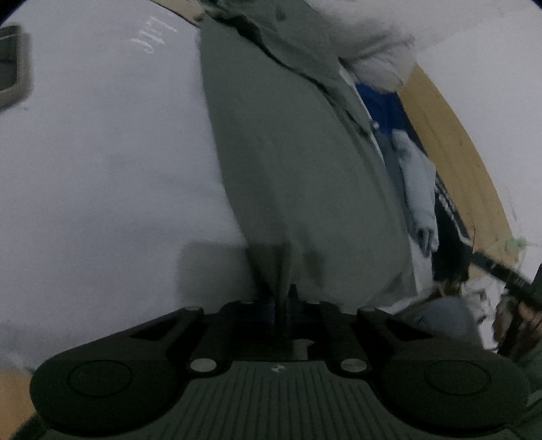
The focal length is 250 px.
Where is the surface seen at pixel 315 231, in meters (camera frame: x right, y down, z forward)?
(0.028, 0.001, 0.202)

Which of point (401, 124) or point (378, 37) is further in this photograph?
point (401, 124)

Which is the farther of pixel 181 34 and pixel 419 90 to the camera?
pixel 419 90

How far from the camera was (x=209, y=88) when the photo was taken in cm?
16.7

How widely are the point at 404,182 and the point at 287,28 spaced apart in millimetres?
431

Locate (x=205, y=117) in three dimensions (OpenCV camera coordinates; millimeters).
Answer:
(-51, -77, 158)

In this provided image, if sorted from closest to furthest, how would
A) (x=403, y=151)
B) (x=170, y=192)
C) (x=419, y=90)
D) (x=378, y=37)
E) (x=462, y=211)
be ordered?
(x=170, y=192) < (x=403, y=151) < (x=378, y=37) < (x=462, y=211) < (x=419, y=90)

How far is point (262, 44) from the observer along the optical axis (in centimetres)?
25.0

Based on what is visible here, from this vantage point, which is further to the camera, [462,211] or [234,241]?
[462,211]

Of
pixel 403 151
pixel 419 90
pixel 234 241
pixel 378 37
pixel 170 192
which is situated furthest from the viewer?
pixel 419 90

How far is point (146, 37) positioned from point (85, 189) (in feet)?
0.440

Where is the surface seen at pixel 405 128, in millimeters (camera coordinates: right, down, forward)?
(581, -468, 1001)

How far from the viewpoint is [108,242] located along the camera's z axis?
8.9cm

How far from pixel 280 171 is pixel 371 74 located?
3.293ft

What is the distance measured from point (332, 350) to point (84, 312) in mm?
90

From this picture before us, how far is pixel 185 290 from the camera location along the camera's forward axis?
0.114 metres

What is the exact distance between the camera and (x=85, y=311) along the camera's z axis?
73 mm

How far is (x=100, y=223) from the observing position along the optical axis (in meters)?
0.088

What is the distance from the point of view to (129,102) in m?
0.112

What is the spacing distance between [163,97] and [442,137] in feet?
4.439

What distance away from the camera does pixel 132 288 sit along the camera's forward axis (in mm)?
93

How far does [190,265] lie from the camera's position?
12.1 centimetres

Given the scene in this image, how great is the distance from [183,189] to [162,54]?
0.113 metres
